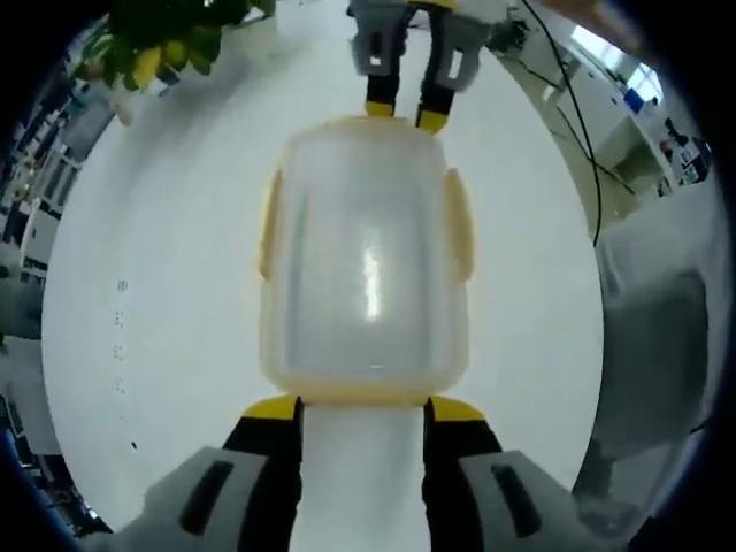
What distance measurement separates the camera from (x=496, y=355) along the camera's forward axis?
18.5 centimetres

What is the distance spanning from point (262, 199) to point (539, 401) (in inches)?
13.47

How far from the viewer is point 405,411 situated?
0.577 feet

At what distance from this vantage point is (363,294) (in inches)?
6.48

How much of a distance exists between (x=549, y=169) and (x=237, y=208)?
0.389 meters

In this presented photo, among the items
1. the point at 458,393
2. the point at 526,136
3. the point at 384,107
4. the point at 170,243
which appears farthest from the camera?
the point at 526,136

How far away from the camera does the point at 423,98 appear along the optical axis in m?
0.131

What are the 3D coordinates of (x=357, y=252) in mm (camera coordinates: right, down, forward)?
(-6, -23, 170)

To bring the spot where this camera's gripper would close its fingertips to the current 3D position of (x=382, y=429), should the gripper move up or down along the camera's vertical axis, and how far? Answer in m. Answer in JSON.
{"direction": "down", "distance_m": 0.066}

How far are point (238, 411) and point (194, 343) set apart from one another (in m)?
0.075

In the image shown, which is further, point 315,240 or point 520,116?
point 520,116

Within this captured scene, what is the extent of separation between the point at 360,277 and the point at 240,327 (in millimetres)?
114

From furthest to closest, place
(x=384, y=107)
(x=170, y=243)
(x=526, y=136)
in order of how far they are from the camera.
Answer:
(x=526, y=136) → (x=170, y=243) → (x=384, y=107)

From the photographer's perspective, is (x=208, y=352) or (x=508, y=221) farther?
(x=508, y=221)

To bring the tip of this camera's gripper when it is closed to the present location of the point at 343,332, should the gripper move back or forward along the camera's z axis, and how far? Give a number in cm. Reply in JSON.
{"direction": "forward", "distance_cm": 3.6}

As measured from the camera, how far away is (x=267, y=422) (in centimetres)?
7.8

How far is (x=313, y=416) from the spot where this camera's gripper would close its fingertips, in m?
0.084

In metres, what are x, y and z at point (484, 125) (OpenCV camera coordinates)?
(0.159, -0.212, 0.242)

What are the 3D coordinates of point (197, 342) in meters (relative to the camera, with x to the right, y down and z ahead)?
(-0.157, 0.053, 0.183)

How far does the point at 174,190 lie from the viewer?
0.716 ft

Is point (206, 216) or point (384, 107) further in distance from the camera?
point (206, 216)

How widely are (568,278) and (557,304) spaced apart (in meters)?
0.038

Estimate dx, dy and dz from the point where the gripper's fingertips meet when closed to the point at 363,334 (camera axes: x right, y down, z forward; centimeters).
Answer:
(0.2, -1.8, 3.5)

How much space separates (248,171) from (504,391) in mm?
336

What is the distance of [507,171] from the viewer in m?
0.226

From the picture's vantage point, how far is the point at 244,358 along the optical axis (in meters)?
0.182

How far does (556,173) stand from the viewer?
232 mm
